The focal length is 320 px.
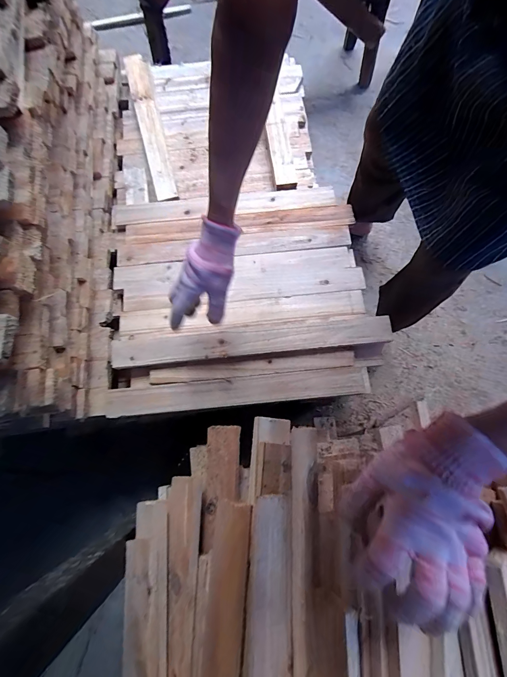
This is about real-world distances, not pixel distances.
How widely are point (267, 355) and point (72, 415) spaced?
0.363 meters

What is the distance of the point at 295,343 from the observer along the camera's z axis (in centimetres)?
60.7

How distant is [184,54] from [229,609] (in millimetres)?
1805

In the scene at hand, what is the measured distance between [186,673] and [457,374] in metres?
0.917

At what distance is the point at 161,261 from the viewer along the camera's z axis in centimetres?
67.8

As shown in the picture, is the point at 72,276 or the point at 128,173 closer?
the point at 72,276

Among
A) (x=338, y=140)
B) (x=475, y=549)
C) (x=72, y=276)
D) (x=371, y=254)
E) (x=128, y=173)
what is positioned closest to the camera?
(x=475, y=549)

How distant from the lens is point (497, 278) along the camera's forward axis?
1.001 m

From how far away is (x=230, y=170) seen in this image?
41.0cm

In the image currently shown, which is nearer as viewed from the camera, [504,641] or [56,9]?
[504,641]

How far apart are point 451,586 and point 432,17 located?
71.3 cm

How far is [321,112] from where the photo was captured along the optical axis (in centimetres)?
121.8

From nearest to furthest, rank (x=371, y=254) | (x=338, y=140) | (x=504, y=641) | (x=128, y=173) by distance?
(x=504, y=641) → (x=128, y=173) → (x=371, y=254) → (x=338, y=140)

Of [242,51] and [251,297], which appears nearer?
[242,51]

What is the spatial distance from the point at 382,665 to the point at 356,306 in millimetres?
518

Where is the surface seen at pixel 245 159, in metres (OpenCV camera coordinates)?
(-0.011, -0.232, 0.412)

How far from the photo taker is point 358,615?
331 mm

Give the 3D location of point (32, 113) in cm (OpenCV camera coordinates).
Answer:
(-35.3, -35.9, 50.8)

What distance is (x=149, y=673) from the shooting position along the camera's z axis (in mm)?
376

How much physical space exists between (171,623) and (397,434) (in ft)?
1.595

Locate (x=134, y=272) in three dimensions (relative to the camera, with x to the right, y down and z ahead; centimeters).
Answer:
(-24.9, -13.8, 66.7)

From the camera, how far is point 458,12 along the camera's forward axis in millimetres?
423

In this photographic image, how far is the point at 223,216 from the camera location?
1.423 feet
